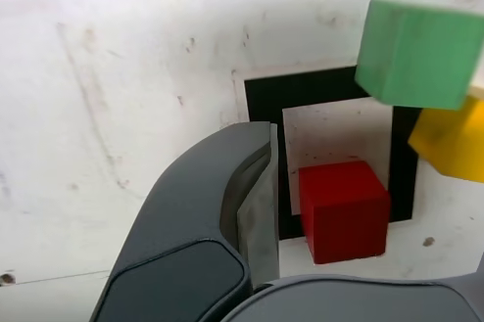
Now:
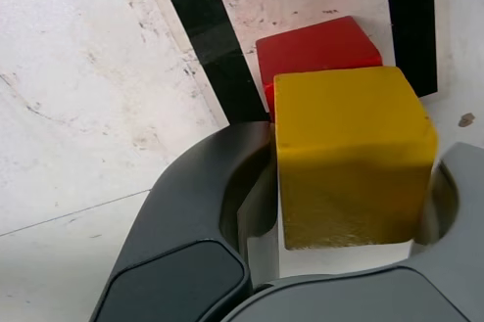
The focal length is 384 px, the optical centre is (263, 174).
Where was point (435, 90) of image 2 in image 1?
[410, 218]
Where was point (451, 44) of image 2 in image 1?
[425, 189]
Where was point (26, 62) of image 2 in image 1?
[133, 151]
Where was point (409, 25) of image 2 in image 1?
[400, 173]
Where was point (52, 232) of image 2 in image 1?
[85, 284]
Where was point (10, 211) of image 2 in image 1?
[58, 261]
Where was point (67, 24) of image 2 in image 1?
[174, 133]
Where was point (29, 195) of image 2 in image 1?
[82, 249]
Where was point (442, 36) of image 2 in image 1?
[420, 183]
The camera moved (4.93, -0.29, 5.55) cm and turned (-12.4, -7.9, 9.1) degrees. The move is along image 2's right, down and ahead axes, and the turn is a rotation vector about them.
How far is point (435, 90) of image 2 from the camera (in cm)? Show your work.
In image 1: (410, 218)
Lens distortion: small
With the camera's turn undone = (410, 218) rotated by (12.4, 7.9, -9.1) degrees = (474, 105)
Parallax in x = 474 − 435 = 39 px
Pixels from centre = 474 − 263 = 211 px
Depth = (focal length × move right − pixels from centre × move ahead) ÷ parallax = (384 × 4.93 − 211 × 5.55) ÷ 39 = (1893.12 − 1171.05) ÷ 39 = 722.07 ÷ 39 = 18.5 cm
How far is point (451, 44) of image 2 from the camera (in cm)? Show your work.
In image 1: (425, 189)
Lens distortion: small
With the camera's turn undone = (425, 189) rotated by (12.4, 7.9, -9.1) degrees = (490, 70)
Parallax in x = 490 − 451 = 39 px
Pixels from centre = 490 − 263 = 227 px
Depth = (focal length × move right − pixels from centre × move ahead) ÷ parallax = (384 × 4.93 − 227 × 5.55) ÷ 39 = (1893.12 − 1259.85) ÷ 39 = 633.27 ÷ 39 = 16.2 cm
